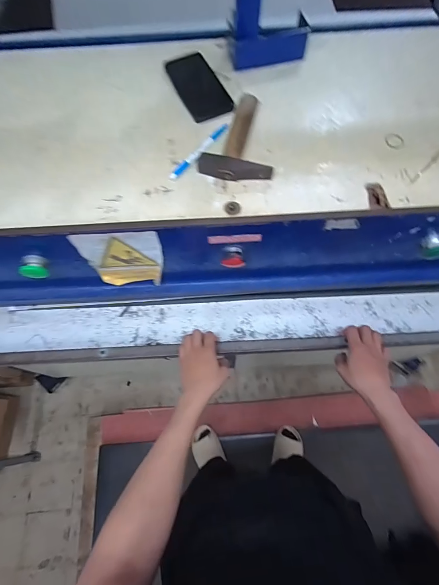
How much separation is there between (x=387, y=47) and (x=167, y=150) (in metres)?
0.469

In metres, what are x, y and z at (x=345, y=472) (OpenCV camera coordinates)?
(0.585, 0.839, 1.442)

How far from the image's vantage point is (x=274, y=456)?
128.8 centimetres

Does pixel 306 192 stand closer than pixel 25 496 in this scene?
Yes

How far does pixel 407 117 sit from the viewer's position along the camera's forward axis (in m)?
0.509

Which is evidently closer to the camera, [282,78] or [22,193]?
[22,193]

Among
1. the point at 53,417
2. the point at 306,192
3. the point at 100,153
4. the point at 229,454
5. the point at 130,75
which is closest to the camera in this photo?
the point at 306,192

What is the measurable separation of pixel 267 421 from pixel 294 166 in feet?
3.872

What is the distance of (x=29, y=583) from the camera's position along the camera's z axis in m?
1.286

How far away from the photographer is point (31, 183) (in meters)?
0.489

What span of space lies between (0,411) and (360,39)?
1730 mm

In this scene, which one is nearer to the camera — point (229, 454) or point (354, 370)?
point (354, 370)

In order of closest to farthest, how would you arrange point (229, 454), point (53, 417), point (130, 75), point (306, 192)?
point (306, 192), point (130, 75), point (229, 454), point (53, 417)

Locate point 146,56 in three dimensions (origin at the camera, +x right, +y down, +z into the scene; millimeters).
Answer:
(-136, -443, 580)

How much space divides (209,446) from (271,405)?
322mm

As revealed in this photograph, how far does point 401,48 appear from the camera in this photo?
583 millimetres

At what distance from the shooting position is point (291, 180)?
18.45 inches

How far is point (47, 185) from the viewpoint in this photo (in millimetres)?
489

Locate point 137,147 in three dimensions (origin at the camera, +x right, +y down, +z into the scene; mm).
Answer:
(-135, -239, 510)

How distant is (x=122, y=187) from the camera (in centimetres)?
47.7

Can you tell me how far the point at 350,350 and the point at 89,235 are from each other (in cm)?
49.7

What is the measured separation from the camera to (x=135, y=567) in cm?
32.4

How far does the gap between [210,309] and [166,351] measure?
0.429ft
